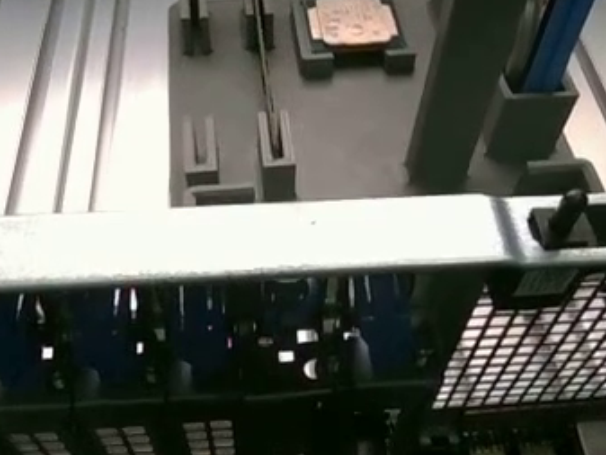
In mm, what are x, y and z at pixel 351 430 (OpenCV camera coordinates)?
(13, 52, 184)

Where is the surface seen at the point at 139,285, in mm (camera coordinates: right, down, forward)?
(-30, 10, 129)

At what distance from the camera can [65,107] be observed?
38.9 centimetres

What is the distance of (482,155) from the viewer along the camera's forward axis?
372 mm

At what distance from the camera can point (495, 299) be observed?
6.08 inches

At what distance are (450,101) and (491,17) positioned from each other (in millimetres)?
50

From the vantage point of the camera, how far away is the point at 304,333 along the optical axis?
0.554ft

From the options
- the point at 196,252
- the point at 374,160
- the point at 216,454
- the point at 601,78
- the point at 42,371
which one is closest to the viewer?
the point at 196,252

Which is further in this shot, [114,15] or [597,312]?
[114,15]

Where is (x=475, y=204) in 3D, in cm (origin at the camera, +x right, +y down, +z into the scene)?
(3.4, -0.5, 14.1)

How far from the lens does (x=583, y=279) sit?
150 millimetres

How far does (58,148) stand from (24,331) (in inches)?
9.37

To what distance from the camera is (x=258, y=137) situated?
35.8cm

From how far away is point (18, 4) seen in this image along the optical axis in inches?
17.23

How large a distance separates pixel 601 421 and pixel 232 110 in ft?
0.781

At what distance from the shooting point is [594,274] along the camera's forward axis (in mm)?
148

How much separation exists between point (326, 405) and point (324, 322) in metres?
0.020

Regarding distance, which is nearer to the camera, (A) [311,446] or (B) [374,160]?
(A) [311,446]

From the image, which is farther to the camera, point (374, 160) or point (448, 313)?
point (374, 160)

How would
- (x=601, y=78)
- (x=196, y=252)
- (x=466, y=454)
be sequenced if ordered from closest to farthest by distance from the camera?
(x=196, y=252) → (x=466, y=454) → (x=601, y=78)

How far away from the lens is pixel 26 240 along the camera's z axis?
0.132m

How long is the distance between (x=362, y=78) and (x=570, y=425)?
8.87 inches
